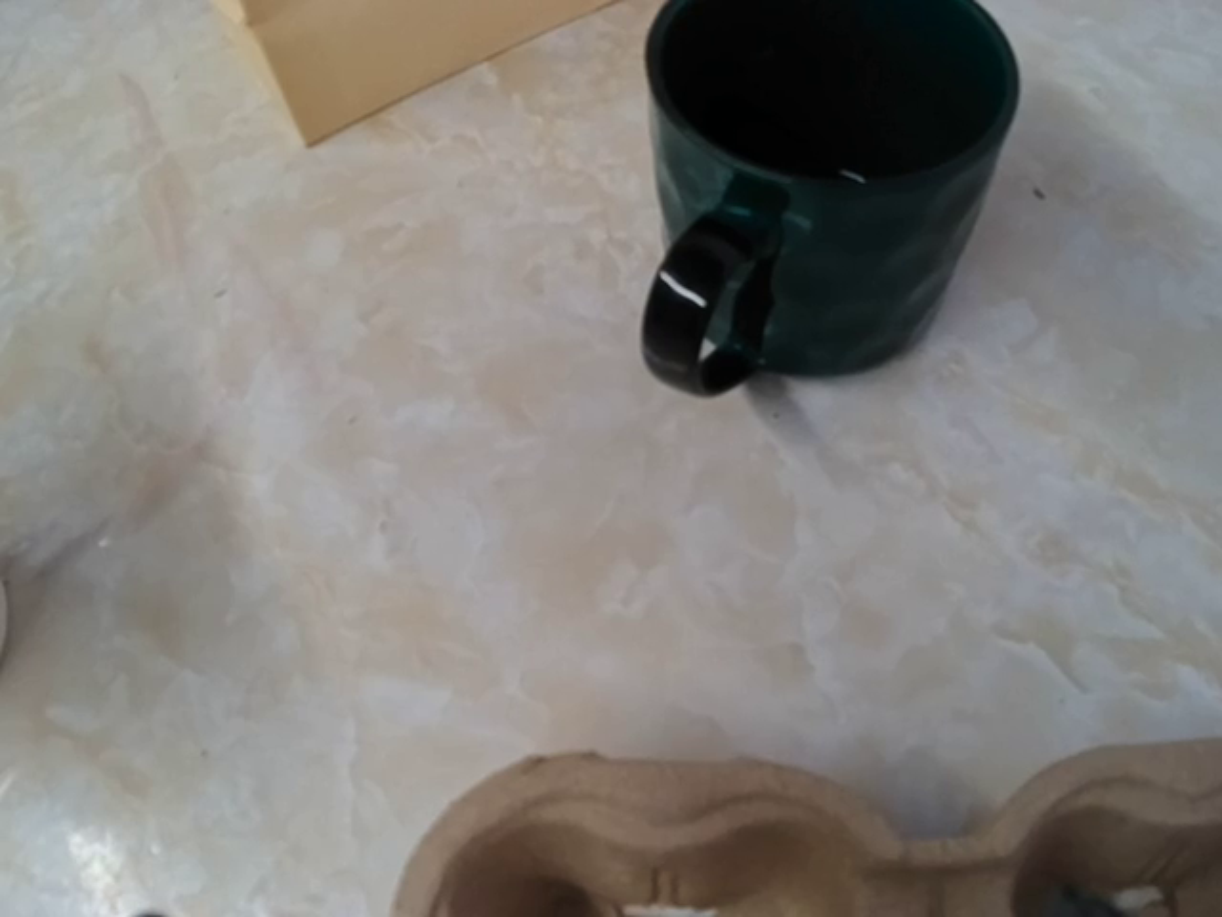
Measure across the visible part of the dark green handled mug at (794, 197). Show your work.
Real size ≈ 7.8 cm
Opposite edges: (661, 197), (984, 197)
Size in pixels = 984 - 661 = 323 px
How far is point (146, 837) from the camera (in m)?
0.229
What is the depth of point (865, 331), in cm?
24.9
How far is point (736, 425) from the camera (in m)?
0.269
